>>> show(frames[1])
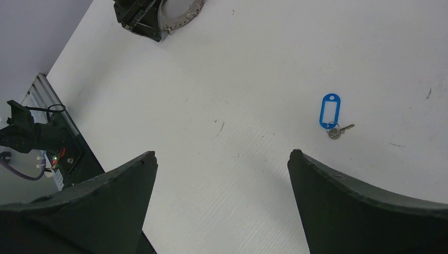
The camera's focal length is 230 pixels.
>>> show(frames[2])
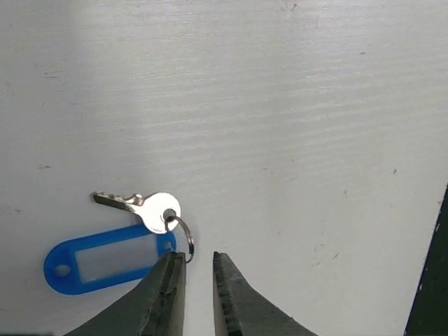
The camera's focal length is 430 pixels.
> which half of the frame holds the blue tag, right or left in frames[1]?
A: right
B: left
A: right
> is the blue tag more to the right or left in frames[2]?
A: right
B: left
B: left
